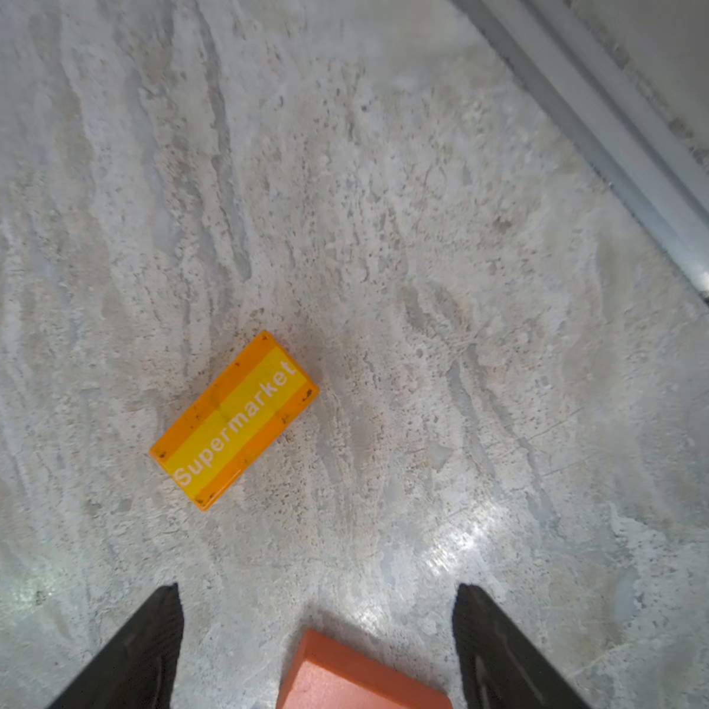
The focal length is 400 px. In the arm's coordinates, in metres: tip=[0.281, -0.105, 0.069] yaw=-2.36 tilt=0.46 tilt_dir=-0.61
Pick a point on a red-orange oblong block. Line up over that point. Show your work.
Red-orange oblong block: pixel (357, 676)
Going straight down, the gripper lands at: (324, 520)
Error right in the picture ≈ 0.012 m
Error up in the picture ≈ -0.049 m
Picture right, in the arm's axes = (cos(yaw), sin(yaw)) = (cos(-2.36), sin(-2.36)) = (-0.710, -0.704)
Picture up, in the arm's axes = (-sin(yaw), cos(yaw)) = (0.704, -0.710)
Move = error right · picture right + error up · picture up = 0.012 · (-0.710, -0.704) + (-0.049) · (0.704, -0.710) = (-0.043, 0.026) m
Goal = tip + move = (0.281, -0.105) + (-0.043, 0.026) = (0.238, -0.079) m
Length of the move = √((-0.043)² + 0.026²) = 0.050 m
Lined up before moving (within 0.02 m)? 0.050 ≥ 0.02, so no
